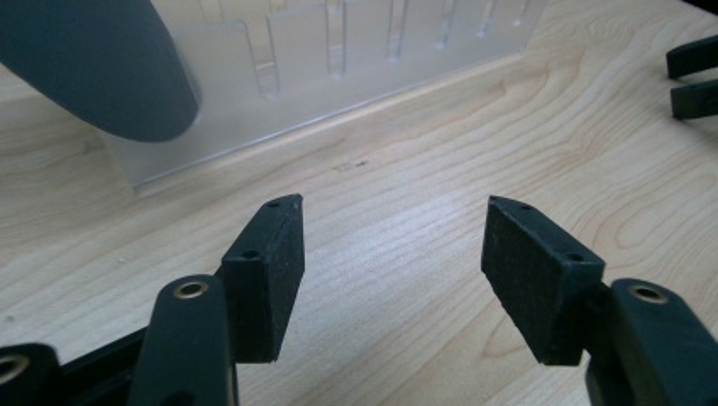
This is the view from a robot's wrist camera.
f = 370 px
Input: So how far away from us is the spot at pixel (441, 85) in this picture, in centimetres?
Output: 25.1
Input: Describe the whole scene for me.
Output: Two black gripper fingers are open over a light wood-grain surface with nothing between them. Behind them is a translucent plastic piece with a row of slots, with a dark grey rounded object in front of it at the upper left. Another black two-pronged part pokes in at the right edge.
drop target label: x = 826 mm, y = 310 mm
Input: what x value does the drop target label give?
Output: 826 mm
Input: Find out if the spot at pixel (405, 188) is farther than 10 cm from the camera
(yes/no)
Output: Yes
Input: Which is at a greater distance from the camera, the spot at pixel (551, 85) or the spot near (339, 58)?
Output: spot at pixel (551, 85)
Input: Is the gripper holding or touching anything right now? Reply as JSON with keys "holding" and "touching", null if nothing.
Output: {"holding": null, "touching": null}
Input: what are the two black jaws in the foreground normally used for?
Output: They close together to grip and pick up objects.
